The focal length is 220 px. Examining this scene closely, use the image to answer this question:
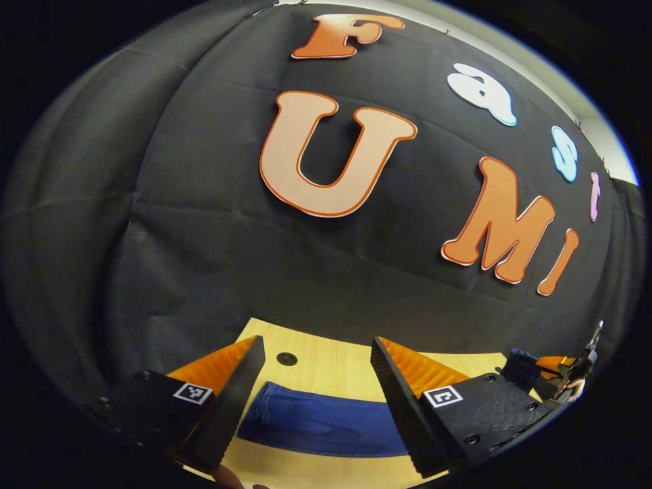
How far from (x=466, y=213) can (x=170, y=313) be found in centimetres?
93.4

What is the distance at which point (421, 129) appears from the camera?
0.386 metres

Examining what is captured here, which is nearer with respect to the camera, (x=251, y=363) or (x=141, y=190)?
(x=251, y=363)

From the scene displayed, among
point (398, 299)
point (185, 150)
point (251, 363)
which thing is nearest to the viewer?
point (251, 363)

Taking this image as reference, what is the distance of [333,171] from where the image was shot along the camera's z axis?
1.520ft

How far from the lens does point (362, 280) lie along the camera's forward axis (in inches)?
22.28

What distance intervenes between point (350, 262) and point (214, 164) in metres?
0.450

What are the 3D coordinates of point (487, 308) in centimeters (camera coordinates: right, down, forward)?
(57.1, 25.0, 57.6)

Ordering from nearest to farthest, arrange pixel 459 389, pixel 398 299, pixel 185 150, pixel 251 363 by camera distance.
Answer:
pixel 459 389, pixel 251 363, pixel 185 150, pixel 398 299

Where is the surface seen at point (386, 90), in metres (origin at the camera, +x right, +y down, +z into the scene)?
(0.138, -0.392, 0.357)

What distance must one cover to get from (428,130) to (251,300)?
2.369 ft

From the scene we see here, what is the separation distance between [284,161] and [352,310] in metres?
0.502

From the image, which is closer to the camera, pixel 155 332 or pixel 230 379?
pixel 230 379

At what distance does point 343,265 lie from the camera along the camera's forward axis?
55.5cm

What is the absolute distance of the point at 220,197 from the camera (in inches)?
19.64

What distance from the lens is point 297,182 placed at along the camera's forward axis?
1.587 feet

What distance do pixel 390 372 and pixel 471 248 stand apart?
20.59 inches

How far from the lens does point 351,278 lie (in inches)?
22.39

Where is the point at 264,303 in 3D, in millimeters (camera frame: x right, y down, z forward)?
(-193, 210, 642)

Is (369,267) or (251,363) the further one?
(369,267)

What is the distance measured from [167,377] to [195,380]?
16mm

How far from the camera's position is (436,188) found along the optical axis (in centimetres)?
43.9

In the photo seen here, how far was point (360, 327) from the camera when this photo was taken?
25.44 inches
